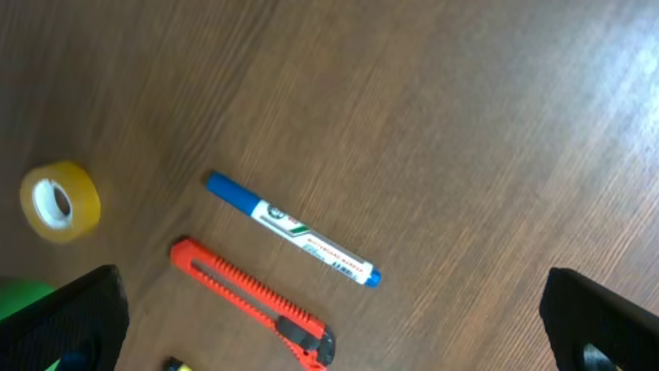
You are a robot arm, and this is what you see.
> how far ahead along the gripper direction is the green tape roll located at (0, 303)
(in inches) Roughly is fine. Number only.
7
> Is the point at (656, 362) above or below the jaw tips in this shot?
below
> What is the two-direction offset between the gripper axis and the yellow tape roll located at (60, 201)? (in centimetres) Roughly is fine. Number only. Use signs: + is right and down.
[-22, 12]
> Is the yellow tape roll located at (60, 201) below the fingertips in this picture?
no
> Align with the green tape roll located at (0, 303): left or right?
left
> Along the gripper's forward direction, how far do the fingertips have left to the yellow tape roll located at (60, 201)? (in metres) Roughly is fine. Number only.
0.21
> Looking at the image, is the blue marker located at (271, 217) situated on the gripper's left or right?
left
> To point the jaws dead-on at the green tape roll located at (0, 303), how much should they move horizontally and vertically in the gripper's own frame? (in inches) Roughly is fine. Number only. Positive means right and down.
[-10, 7]
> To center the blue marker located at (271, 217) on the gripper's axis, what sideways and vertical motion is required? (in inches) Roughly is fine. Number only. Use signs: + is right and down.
[-2, 4]
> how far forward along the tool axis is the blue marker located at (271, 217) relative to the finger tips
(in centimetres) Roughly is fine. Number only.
18
